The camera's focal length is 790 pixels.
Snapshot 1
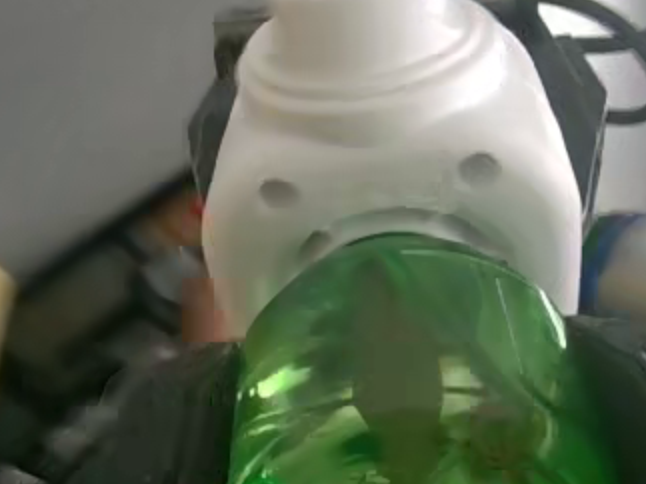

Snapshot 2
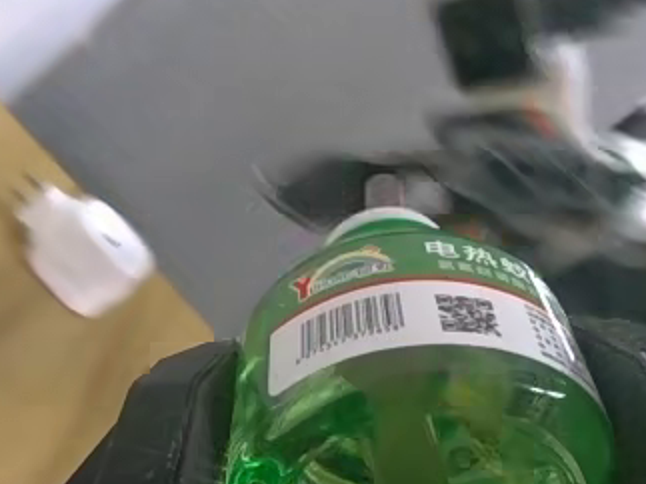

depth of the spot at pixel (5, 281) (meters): 0.439
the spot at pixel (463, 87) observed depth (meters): 0.309
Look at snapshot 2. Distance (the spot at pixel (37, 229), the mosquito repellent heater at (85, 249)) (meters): 0.034
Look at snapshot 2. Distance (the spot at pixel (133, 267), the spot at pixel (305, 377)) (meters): 0.423
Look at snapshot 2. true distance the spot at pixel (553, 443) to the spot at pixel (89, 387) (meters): 0.387
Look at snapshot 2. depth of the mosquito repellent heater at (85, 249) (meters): 0.467
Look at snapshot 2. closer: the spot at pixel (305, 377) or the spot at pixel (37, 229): spot at pixel (305, 377)
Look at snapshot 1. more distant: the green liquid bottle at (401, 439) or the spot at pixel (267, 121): spot at pixel (267, 121)
